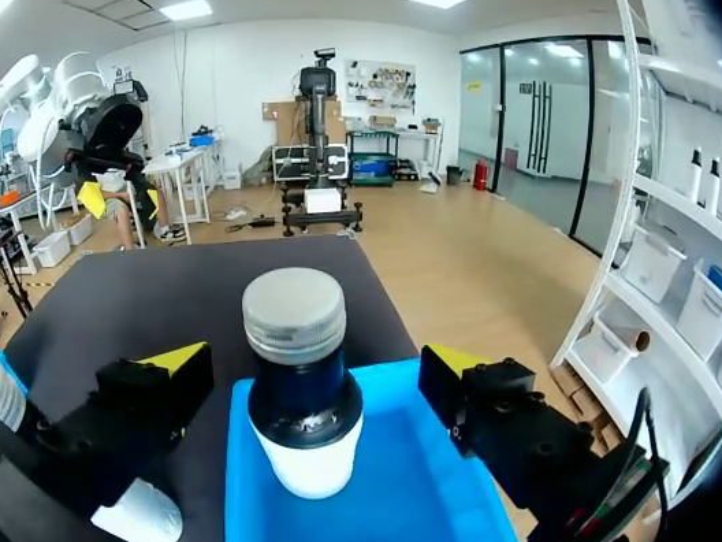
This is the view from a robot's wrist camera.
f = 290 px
How far is the spot at pixel (x=250, y=211) located from the spot at pixel (x=357, y=21) (feet)? 10.7
i need the depth for the spot at pixel (x=531, y=201)
(in feet) 10.6
What's the depth of the spot at pixel (x=472, y=37) in this frame (feet)? 10.4
Please tell me the depth of the spot at pixel (x=375, y=219) as seen from the camera. (in feet) 9.3
